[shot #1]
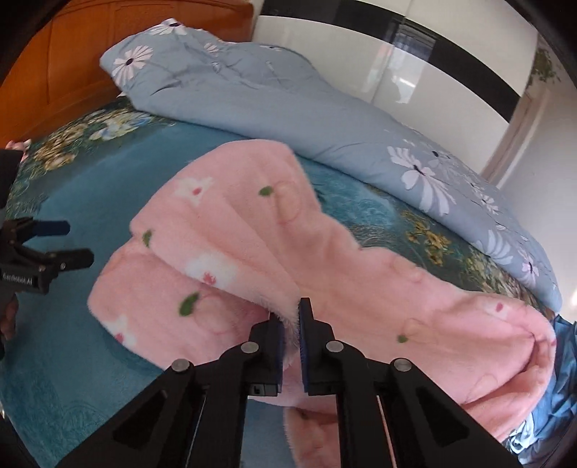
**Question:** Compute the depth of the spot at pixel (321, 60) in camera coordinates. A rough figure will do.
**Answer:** Somewhere near 1.17 m.

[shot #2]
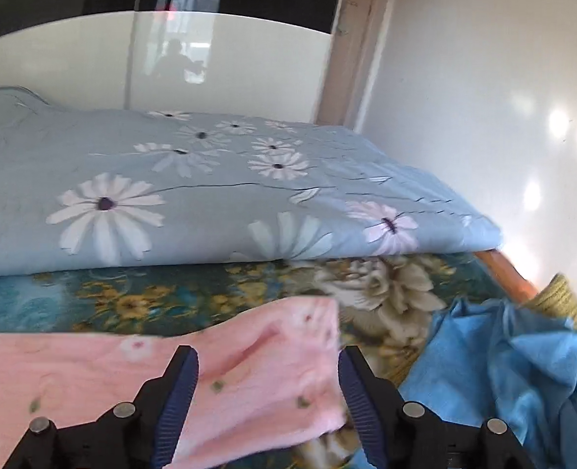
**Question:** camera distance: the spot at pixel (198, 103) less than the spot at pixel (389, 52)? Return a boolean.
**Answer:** true

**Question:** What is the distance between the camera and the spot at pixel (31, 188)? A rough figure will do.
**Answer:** Around 0.41 m.

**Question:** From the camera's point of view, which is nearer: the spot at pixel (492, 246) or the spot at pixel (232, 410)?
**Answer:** That's the spot at pixel (232, 410).

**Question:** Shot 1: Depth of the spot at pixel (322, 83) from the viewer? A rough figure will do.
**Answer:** Maybe 1.06 m.

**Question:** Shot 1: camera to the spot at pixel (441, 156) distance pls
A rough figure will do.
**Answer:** About 0.78 m from the camera.

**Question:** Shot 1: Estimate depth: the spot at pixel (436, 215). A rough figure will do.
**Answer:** Estimated at 0.39 m.

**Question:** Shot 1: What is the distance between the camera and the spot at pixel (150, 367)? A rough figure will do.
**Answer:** Looks like 0.14 m.

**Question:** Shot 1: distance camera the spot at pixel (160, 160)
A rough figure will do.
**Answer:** The depth is 0.34 m.

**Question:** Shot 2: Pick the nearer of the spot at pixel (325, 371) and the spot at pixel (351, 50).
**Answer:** The spot at pixel (325, 371), by the look of it.

